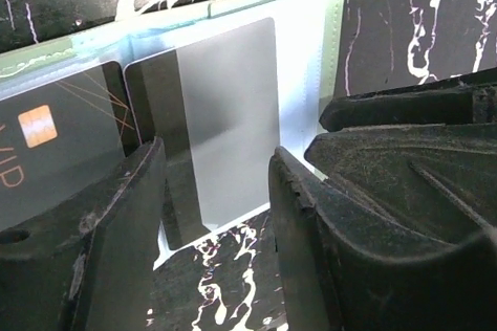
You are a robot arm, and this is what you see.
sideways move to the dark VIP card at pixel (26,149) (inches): left: 2.1
